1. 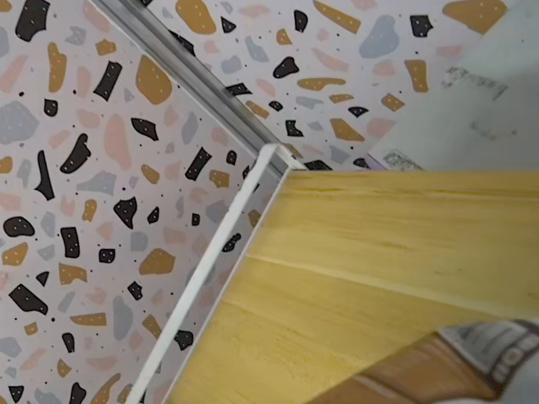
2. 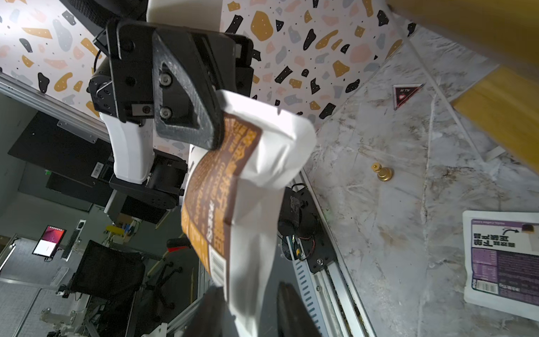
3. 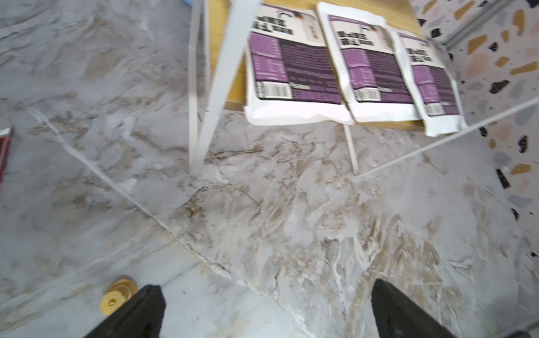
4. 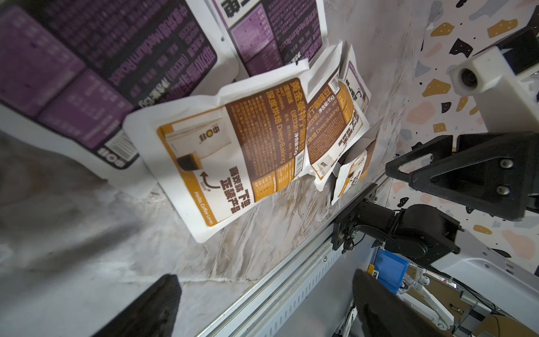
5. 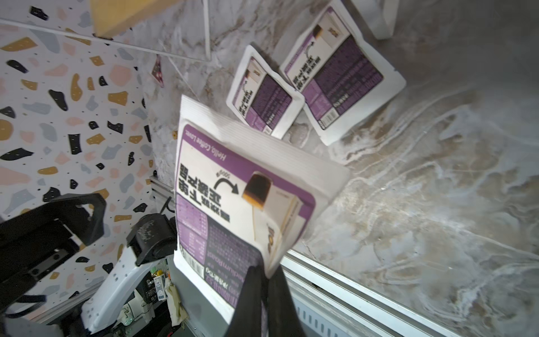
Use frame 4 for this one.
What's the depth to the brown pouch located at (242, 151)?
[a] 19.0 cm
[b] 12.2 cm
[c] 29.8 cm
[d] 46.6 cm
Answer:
[b] 12.2 cm
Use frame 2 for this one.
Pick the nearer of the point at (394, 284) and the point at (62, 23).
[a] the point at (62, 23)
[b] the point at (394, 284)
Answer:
[b] the point at (394, 284)
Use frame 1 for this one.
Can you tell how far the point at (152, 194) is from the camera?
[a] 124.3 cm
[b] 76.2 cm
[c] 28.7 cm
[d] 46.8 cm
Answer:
[b] 76.2 cm
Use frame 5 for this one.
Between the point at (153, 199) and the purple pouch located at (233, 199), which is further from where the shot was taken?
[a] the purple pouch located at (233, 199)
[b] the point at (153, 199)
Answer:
[b] the point at (153, 199)
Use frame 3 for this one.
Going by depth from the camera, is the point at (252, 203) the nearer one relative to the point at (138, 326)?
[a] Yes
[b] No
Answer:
[b] No
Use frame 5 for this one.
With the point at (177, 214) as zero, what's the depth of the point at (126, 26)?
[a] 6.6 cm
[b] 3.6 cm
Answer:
[a] 6.6 cm
